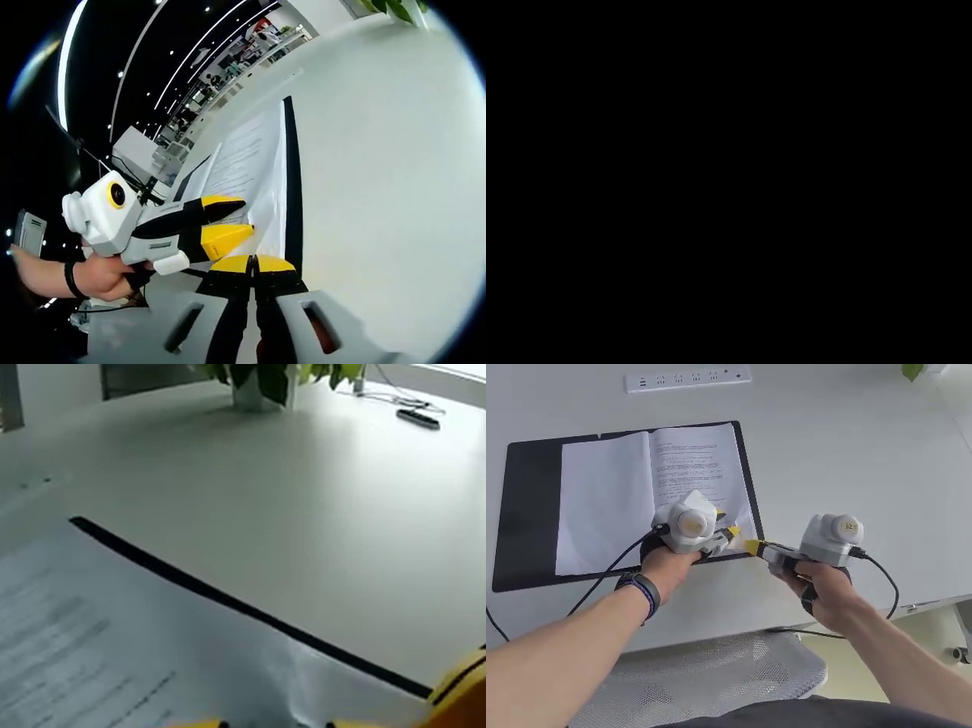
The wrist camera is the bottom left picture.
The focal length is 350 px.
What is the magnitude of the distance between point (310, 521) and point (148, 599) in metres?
0.144

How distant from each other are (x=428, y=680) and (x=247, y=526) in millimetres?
170

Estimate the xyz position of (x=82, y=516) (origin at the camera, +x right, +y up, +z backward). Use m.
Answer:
(-0.145, 0.028, -0.288)

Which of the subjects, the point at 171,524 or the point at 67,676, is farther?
the point at 171,524

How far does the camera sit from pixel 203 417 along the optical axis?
627mm

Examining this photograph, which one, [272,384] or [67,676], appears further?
[272,384]

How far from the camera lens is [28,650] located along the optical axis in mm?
148

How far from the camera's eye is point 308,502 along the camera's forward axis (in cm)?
29.9

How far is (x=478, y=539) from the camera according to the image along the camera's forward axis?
0.811 ft

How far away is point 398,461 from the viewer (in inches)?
16.23

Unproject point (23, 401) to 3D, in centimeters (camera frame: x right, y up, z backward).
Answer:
(-164.7, 109.2, -202.3)

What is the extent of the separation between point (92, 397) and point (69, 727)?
3.015 meters

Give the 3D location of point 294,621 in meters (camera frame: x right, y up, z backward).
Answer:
(0.027, -0.040, -0.178)

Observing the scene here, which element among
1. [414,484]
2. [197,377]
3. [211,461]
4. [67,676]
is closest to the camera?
[67,676]

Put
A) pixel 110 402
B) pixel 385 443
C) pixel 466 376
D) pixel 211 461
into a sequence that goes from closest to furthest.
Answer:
1. pixel 211 461
2. pixel 385 443
3. pixel 110 402
4. pixel 466 376

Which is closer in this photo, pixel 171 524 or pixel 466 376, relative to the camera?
pixel 171 524

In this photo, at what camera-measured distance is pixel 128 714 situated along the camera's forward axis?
12.2 cm

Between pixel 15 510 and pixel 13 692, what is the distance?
259mm

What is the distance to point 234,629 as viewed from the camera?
0.161 meters

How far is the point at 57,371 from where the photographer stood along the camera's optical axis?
7.060ft

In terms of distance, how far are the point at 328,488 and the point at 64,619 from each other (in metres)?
0.256

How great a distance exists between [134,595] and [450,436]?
0.665 m

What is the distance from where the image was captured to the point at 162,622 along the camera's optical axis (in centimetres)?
16.9
